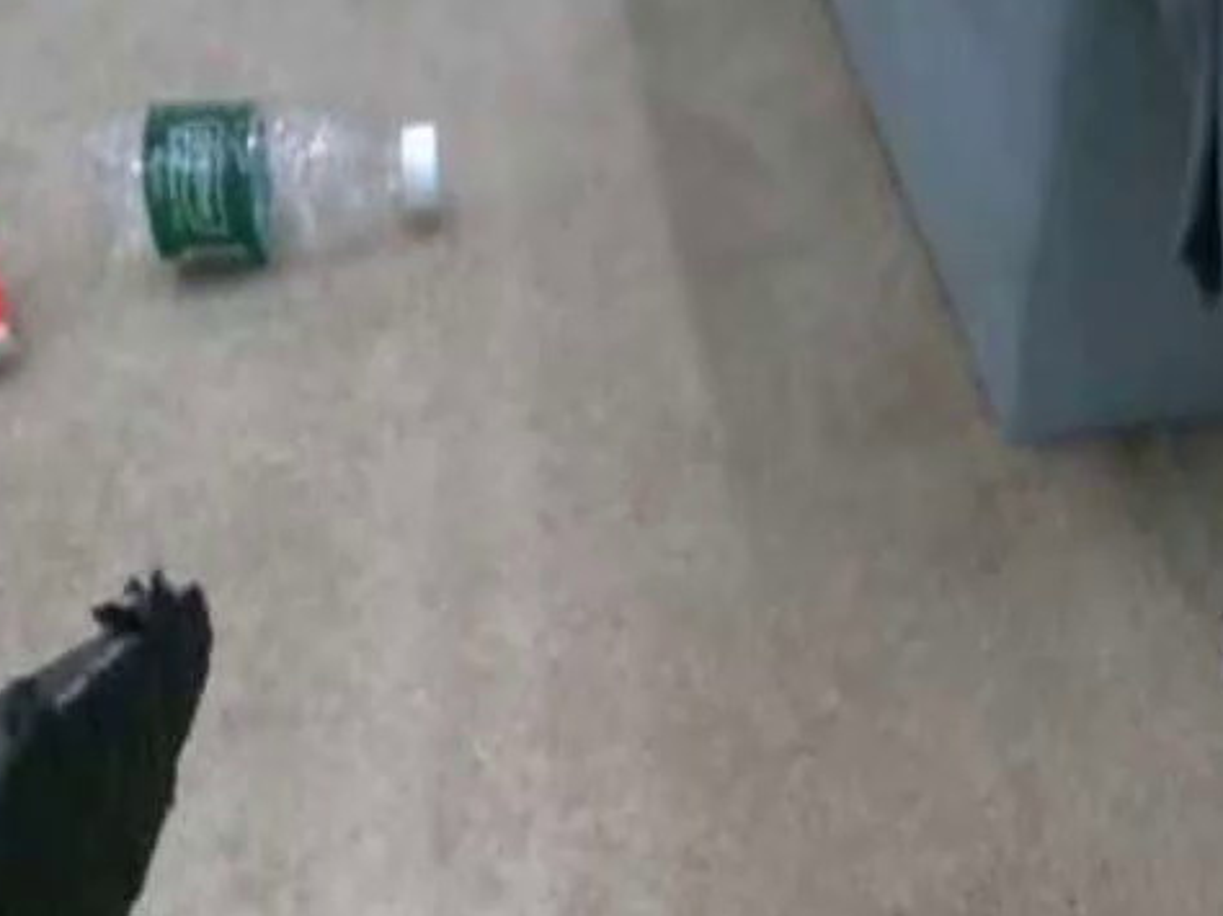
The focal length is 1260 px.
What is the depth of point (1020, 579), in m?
0.50
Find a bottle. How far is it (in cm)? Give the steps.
Pixel: (210, 184)
Endpoints: (101, 184), (442, 184)
Apparent size = 442 − 101 = 341 px
Real size ≈ 17.2 cm
Distance from the camera = focal length × real size / apparent size = 1260 × 17.2 / 341 = 63.6 cm
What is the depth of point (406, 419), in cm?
58.8
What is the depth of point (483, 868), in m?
0.45
